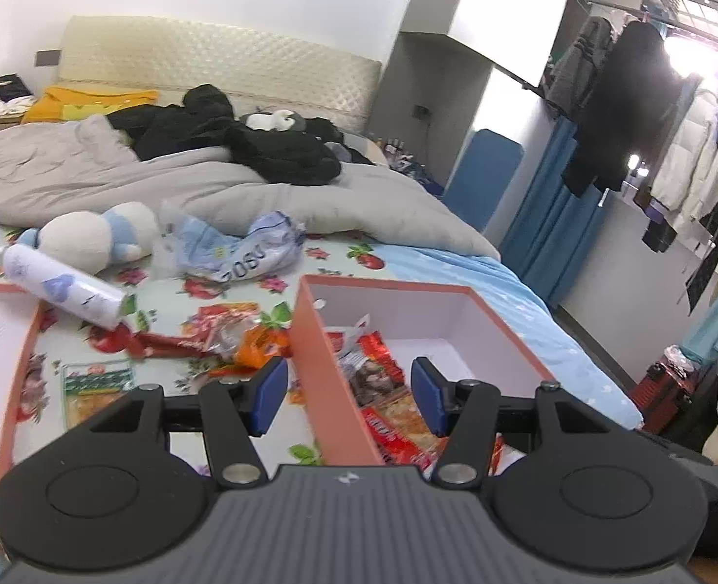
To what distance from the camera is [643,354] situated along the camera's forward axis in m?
1.716

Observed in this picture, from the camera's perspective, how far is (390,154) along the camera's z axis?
220.5 centimetres

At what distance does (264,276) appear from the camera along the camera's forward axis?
666mm

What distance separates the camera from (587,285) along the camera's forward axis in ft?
7.002

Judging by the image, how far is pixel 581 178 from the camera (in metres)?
1.329

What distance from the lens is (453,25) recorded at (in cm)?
142.1

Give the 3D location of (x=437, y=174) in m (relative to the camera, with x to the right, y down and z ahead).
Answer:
(0.482, -0.714, 2.123)

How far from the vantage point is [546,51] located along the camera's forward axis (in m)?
1.643

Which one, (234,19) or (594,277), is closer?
(234,19)

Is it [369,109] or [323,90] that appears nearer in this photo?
[323,90]

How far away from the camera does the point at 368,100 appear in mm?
1979

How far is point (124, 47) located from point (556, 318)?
3109 mm

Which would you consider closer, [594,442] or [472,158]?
[594,442]

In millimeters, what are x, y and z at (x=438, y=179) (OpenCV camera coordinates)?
(488, -683, 2116)

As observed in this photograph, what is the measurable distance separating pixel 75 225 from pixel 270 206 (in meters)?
0.432

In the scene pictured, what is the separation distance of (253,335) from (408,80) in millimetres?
2098

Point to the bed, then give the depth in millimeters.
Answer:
[454, 271], 944 millimeters

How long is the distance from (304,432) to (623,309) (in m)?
2.277
